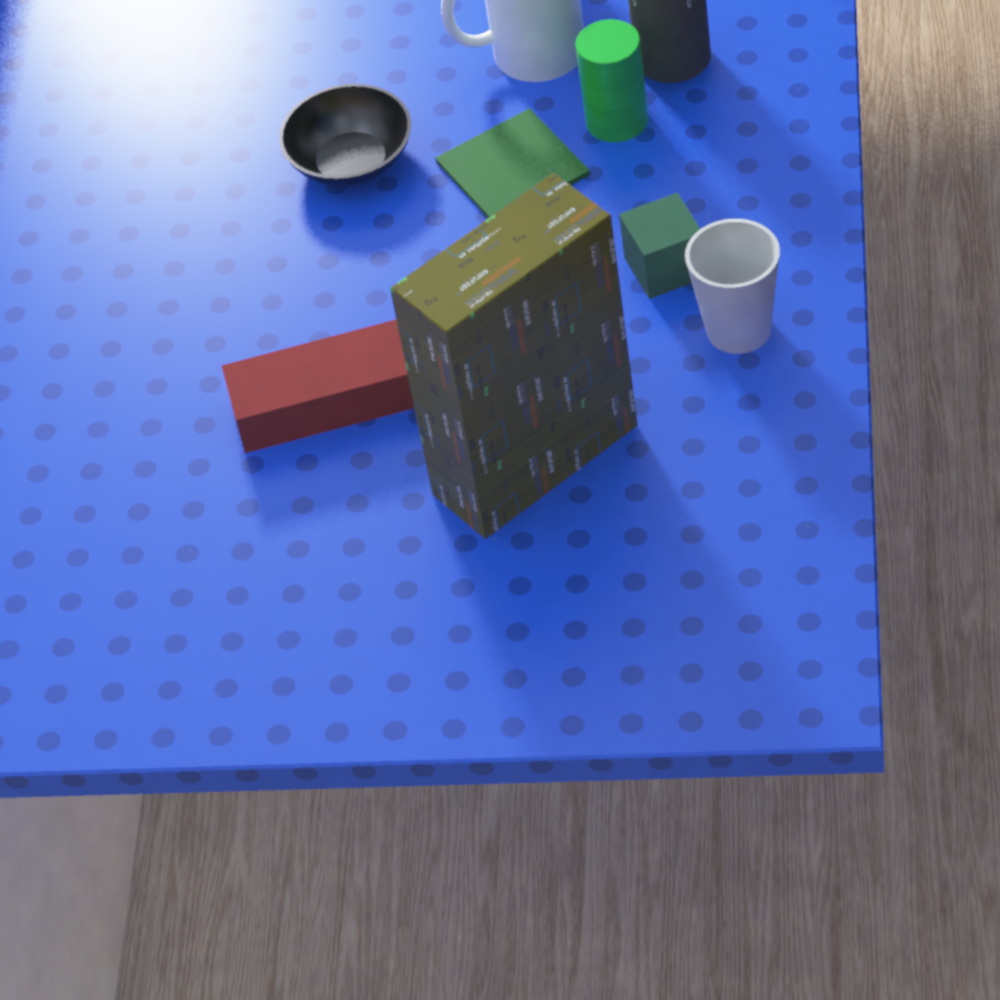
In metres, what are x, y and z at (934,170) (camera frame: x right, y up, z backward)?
(0.475, 0.360, -3.581)

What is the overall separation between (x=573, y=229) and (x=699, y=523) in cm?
24.4

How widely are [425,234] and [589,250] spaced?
0.333m

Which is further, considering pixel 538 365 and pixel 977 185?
pixel 977 185

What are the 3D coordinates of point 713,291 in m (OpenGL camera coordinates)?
(0.153, 0.149, -2.345)

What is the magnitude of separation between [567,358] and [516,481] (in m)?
0.101

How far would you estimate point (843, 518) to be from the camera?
90.38 inches

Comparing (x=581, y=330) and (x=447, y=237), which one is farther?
(x=447, y=237)

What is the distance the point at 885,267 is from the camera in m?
3.499

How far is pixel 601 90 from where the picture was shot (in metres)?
2.516

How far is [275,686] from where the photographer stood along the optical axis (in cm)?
226.0

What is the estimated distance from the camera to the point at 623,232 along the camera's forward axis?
244.9cm

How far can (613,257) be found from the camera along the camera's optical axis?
223.2cm

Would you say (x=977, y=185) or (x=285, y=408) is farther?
(x=977, y=185)

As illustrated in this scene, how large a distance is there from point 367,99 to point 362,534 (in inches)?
16.67

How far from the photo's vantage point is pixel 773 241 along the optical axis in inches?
92.86

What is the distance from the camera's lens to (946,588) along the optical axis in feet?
10.563
